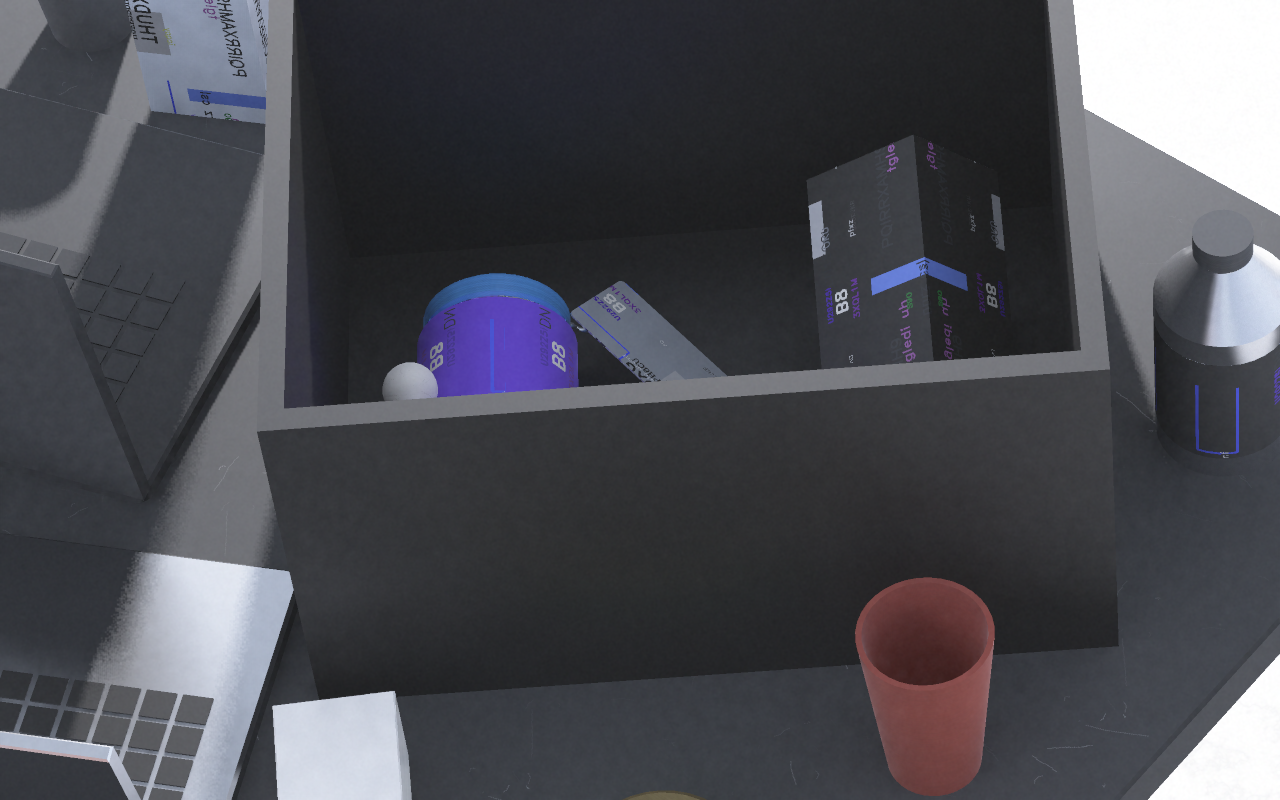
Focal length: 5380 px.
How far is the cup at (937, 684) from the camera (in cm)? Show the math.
True size ≈ 6.1 cm
Endpoints: (871, 702), (990, 670)
Size in the image = √((990 - 871)² + (702 - 670)²) = 123 px
Distance = focal length · true size / size in the image = 5380 · 6.1 / 123 = 266.8 cm
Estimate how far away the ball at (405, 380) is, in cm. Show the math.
True size ≈ 2.6 cm
Endpoints: (384, 382), (435, 379)
Size in the image = √((435 - 384)² + (382 - 379)²) = 51 px
Distance = focal length · true size / size in the image = 5380 · 2.6 / 51 = 274.3 cm
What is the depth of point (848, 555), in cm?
261.0
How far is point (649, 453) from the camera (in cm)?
254.4
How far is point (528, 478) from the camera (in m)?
2.557
